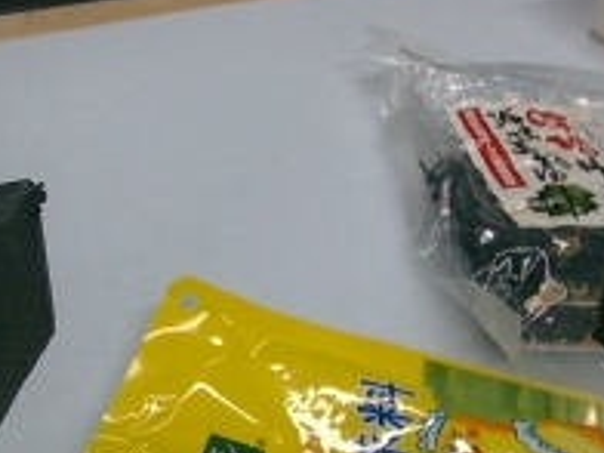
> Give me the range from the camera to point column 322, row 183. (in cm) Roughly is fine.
Depth: 35 centimeters.
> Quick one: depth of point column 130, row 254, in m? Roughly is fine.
About 0.29 meters.
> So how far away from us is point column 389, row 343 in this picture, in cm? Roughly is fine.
The depth is 25 centimeters.
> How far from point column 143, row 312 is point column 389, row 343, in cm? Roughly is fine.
10 centimeters
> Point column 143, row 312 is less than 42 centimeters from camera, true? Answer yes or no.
yes
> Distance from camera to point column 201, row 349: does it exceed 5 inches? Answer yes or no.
yes
